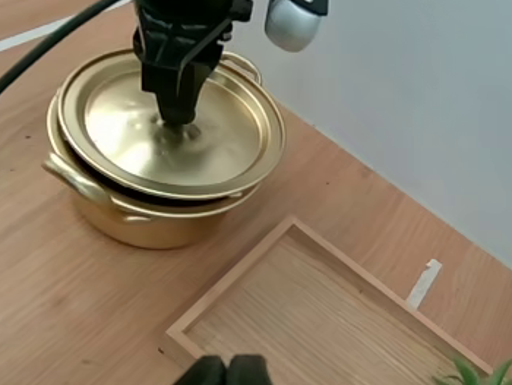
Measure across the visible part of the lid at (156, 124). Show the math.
Real size: about 16.6 cm
Edges: (59, 111), (282, 143)
Size in pixels = sqrt((282 - 59)^2 + (143 - 111)^2) = 225 px
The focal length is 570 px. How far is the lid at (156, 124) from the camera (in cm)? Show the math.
Depth = focal length * real size / size in pixels = 570 * 16.6 / 225 = 42.1 cm
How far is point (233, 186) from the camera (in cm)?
40.9
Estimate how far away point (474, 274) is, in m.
0.55
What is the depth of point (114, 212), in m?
0.38
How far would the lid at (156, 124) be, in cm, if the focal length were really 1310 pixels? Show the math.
Depth = focal length * real size / size in pixels = 1310 * 16.6 / 225 = 96.6 cm
